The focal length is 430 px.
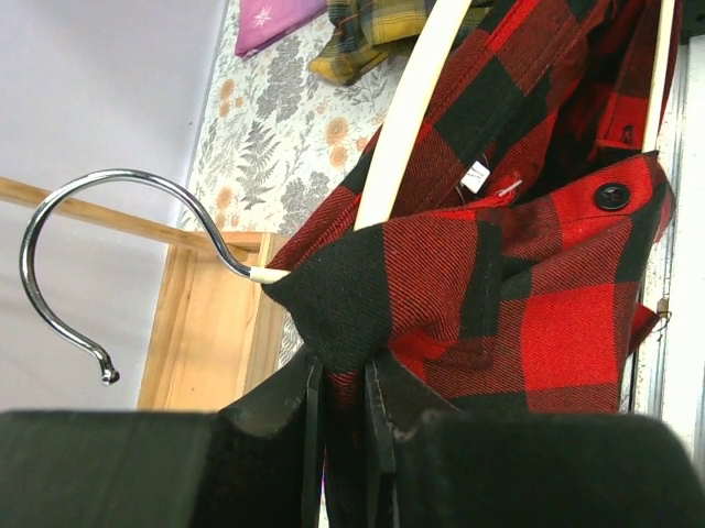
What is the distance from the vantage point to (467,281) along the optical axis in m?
0.12

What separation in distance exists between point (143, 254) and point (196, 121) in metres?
0.28

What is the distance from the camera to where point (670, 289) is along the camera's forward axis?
0.34 metres

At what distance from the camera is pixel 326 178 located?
22.99 inches

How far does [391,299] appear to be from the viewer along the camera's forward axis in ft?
0.33

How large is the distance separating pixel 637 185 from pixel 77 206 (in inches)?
19.59

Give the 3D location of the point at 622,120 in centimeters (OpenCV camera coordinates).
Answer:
(11.4, -6.4, 18.0)

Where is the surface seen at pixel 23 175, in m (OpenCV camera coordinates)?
(-0.478, -0.136, 0.609)

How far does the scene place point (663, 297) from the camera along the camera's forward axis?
344 millimetres

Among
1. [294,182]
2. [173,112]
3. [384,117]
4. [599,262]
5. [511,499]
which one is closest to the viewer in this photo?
[511,499]

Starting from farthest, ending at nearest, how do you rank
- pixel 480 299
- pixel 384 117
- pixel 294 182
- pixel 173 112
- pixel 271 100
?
pixel 173 112
pixel 271 100
pixel 294 182
pixel 384 117
pixel 480 299

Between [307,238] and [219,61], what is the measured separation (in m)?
0.82

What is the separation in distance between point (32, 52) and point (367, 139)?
505mm

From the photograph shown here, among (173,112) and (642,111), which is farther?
(173,112)

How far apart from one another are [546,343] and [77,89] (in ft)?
2.55

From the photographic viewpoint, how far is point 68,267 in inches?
26.13

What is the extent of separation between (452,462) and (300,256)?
9.3 cm

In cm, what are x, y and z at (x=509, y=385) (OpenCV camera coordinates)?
(5.3, 4.0, 14.7)

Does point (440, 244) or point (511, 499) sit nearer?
point (511, 499)

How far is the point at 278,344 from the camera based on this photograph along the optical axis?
573 millimetres

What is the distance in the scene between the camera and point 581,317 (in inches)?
6.04

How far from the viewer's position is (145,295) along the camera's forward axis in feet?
2.52

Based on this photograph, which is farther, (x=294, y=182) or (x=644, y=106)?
(x=294, y=182)
